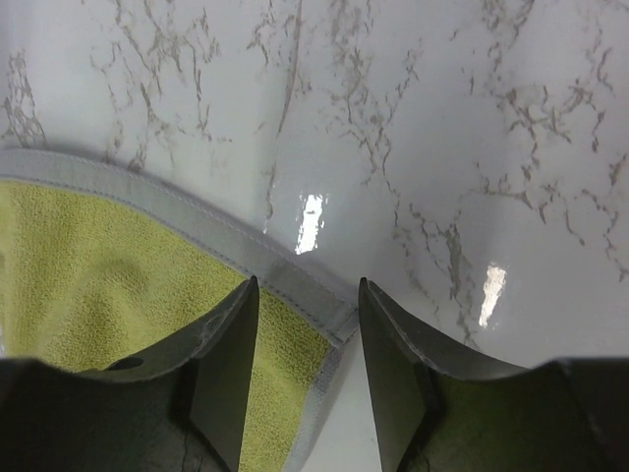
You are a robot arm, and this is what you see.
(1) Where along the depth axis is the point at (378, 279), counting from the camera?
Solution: approx. 5.9 inches
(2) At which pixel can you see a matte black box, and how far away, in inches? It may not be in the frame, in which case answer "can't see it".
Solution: can't see it
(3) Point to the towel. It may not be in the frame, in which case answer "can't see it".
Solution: (117, 285)
